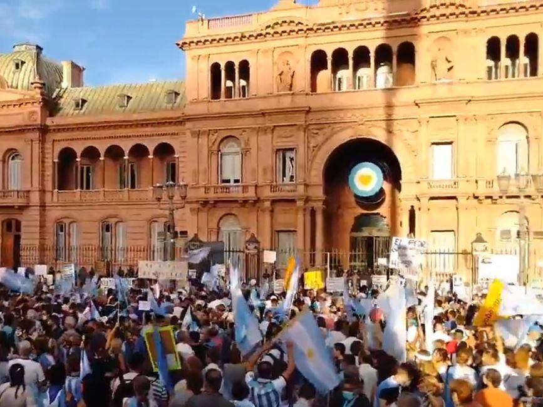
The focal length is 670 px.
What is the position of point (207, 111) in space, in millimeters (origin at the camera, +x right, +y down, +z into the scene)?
(-3734, -5363, 38981)

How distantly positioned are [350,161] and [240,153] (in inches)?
253

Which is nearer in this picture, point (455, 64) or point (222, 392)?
point (222, 392)

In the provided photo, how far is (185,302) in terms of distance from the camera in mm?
16989

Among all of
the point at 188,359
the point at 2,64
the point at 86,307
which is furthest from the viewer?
the point at 2,64

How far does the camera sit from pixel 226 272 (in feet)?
96.2

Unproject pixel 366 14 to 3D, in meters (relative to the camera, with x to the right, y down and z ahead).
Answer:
(5.12, -10.26, 36.15)

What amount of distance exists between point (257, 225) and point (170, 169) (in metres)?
8.66

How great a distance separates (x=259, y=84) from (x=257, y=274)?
35.8ft

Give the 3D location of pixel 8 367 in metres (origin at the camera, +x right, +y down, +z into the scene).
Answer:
(-3.64, 2.28, 9.22)

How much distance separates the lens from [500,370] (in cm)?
931

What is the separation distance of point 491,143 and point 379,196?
696cm

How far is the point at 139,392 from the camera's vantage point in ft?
25.0

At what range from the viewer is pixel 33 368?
887 cm

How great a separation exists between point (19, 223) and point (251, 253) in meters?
18.2

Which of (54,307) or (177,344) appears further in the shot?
(54,307)

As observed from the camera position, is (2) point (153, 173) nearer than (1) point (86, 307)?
No

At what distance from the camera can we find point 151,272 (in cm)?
1942

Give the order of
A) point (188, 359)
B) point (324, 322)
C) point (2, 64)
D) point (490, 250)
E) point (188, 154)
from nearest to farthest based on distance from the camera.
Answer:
point (188, 359), point (324, 322), point (490, 250), point (188, 154), point (2, 64)

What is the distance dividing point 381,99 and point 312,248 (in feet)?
29.2

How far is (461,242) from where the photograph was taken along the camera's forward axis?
3396 centimetres

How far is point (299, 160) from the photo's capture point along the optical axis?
120ft

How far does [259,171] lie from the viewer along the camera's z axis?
37.5m
